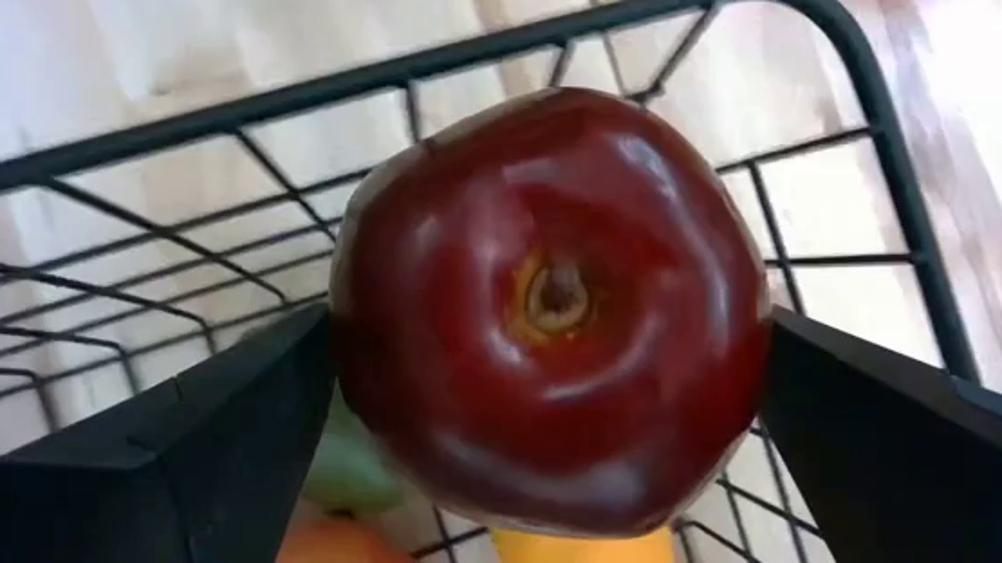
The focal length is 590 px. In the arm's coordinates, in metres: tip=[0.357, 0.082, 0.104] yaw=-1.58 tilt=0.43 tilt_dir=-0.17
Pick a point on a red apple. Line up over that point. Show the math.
Red apple: pixel (546, 329)
Going straight down, the gripper lands at: (555, 333)
Offset right in the image ~ -0.006 m
Offset up in the image ~ 0.003 m
Image right, in the arm's axes = (cos(yaw), sin(yaw)) = (cos(-1.58), sin(-1.58)) = (-0.009, -1.000)
Image up, in the arm's axes = (-sin(yaw), cos(yaw)) = (1.000, -0.009)
Move = offset right * image right + offset up * image up = -0.006 * (-0.009, -1.000) + 0.003 * (1.000, -0.009) = (0.003, 0.006) m
New position = tip + move = (0.357, 0.082) + (0.003, 0.006) = (0.360, 0.088) m
Distance to move = sqrt(0.003**2 + 0.006**2) = 0.007 m
Lined up to begin with (within 0.02 m)? 0.007 < 0.02, so yes
